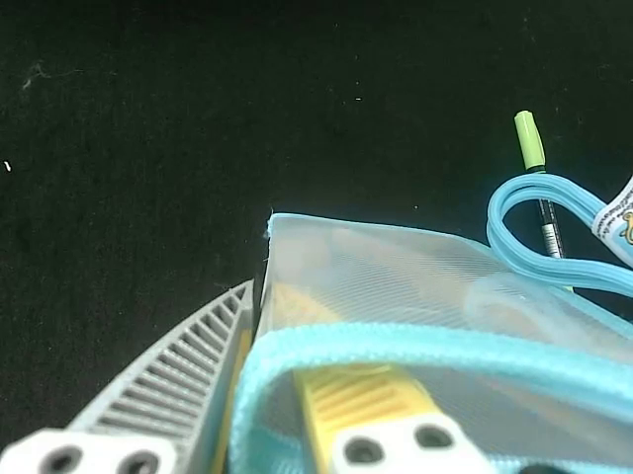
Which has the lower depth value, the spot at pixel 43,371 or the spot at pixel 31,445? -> The spot at pixel 31,445 sits closer.
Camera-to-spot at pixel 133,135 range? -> I'd estimate 0.227 metres.
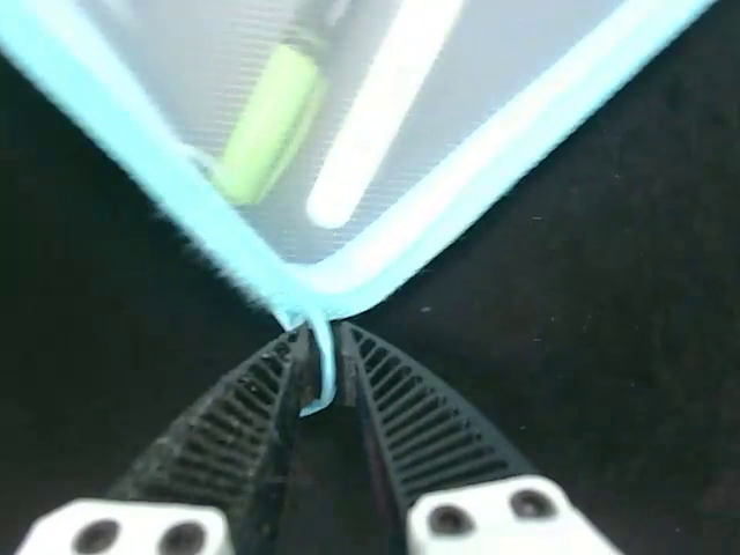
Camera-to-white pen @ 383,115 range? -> I'd estimate 0.140 metres.
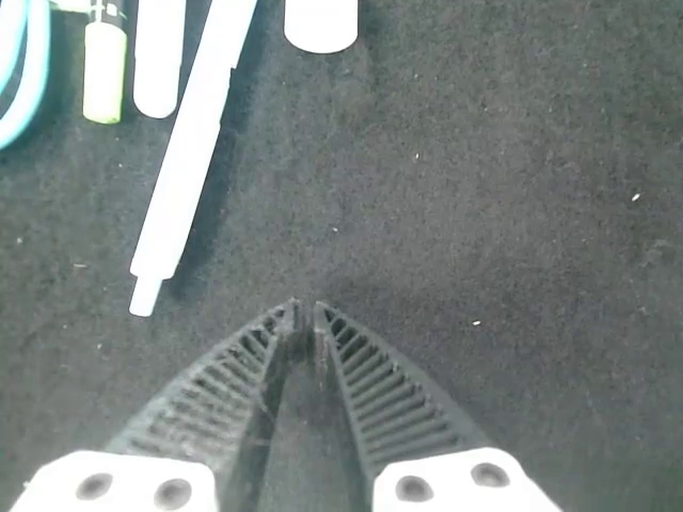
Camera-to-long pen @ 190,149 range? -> I'd estimate 0.147 metres.
